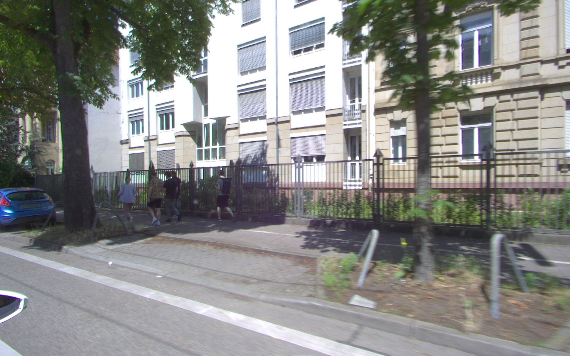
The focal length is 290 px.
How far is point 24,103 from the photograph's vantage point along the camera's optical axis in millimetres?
18150

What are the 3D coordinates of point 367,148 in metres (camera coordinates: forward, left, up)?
(14.18, -3.98, 1.65)

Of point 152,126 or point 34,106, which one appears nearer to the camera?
point 34,106

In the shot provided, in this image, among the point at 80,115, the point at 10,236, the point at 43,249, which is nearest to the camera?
the point at 43,249

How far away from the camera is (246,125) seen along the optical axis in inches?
719

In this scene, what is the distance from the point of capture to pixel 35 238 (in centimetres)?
800

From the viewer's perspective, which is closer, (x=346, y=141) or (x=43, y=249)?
(x=43, y=249)

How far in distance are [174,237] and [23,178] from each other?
103 ft

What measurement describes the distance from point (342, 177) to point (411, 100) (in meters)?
11.1

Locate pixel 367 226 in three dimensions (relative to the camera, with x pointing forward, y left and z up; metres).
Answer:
(8.20, -2.32, -1.18)

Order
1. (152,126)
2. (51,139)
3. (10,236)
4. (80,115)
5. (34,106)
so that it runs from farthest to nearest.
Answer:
(51,139), (152,126), (34,106), (10,236), (80,115)

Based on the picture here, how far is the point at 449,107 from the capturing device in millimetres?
3964

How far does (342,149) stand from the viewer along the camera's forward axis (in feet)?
48.7

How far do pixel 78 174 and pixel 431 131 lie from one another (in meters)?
8.93

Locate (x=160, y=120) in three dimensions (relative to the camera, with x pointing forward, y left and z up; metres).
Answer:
(22.73, 9.71, 4.70)

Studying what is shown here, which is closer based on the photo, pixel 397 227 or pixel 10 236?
pixel 397 227

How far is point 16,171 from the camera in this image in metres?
24.9

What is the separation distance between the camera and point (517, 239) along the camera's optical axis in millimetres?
6469

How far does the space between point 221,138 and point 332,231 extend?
50.4ft

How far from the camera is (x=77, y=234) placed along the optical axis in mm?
7714

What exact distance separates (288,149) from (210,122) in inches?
279

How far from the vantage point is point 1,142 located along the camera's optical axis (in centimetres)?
2598

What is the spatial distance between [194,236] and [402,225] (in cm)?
563
